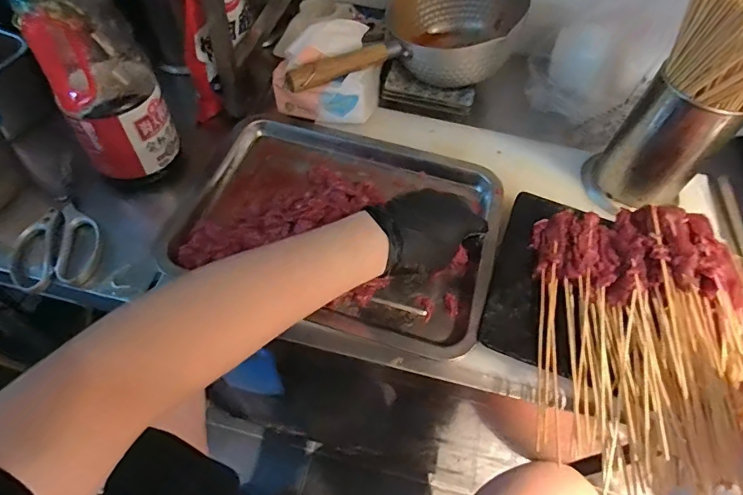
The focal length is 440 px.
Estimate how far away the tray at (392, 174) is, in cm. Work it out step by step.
Endpoints: (170, 218), (485, 300)
True size ~ 38.0 cm
Size in pixels = sqrt((485 - 170)**2 + (300 - 218)**2) = 325 px
Depth = focal length * true size / size in pixels = 440 * 38.0 / 325 = 51.4 cm
